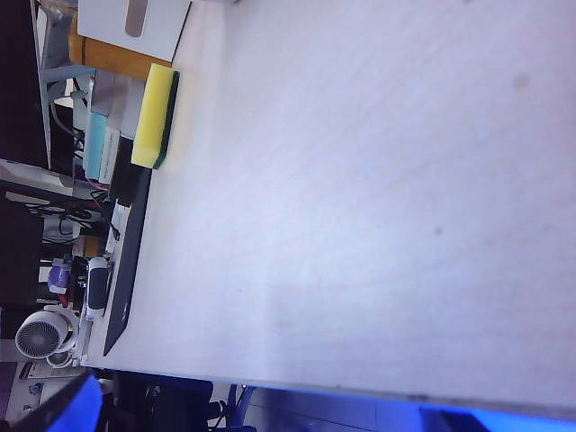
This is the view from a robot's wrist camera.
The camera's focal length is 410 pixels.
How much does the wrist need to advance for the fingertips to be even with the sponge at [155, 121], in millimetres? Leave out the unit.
376

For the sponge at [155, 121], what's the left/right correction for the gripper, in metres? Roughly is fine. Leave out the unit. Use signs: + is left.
0.15

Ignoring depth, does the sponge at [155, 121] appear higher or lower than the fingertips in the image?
higher

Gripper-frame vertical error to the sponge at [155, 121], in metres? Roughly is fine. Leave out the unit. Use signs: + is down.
0.07

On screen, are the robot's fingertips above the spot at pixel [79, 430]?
yes

